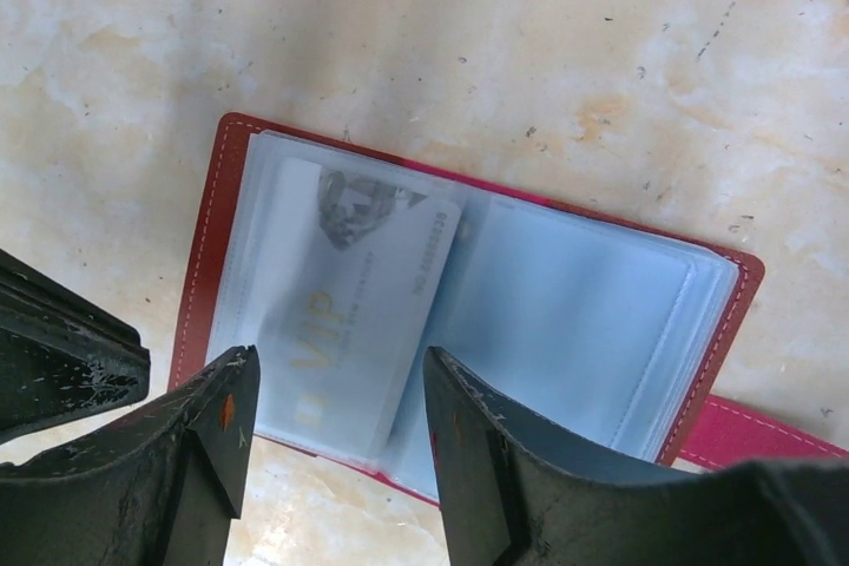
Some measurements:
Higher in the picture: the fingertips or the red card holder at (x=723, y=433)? The fingertips are higher in the picture.
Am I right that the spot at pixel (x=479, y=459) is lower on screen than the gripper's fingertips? Yes.
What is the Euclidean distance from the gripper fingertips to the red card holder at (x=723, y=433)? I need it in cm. It's 11.5 cm.
